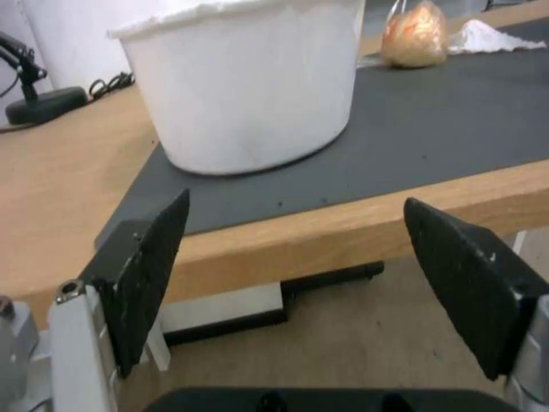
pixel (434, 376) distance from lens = 91 centimetres
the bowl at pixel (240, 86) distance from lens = 19 centimetres
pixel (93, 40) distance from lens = 69 centimetres
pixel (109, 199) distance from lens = 24 centimetres
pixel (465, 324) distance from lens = 9 centimetres
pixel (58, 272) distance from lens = 18 centimetres
